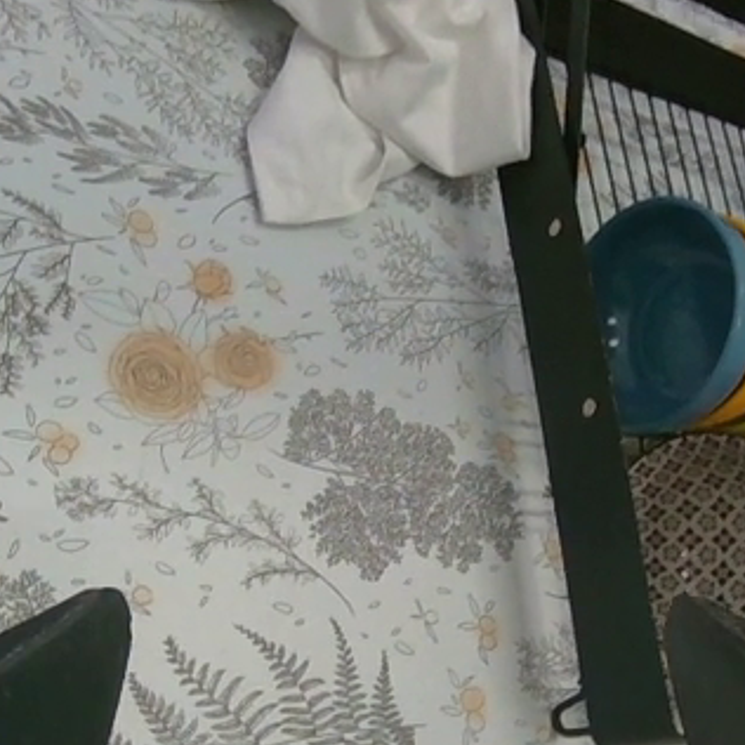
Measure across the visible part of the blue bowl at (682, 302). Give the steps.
Real size: about 11.0 cm
Edges: (661, 200), (703, 415)
Apparent size = sqrt((703 - 661)^2 + (415 - 200)^2) = 219 px
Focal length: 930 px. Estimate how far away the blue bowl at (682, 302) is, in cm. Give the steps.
Distance from the camera = focal length * real size / apparent size = 930 * 11.0 / 219 = 46.7 cm
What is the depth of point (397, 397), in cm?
44.4
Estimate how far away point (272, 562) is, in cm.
38.7
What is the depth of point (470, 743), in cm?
41.2
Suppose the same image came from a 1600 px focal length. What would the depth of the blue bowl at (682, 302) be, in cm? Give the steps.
Distance from the camera = focal length * real size / apparent size = 1600 * 11.0 / 219 = 80.4 cm
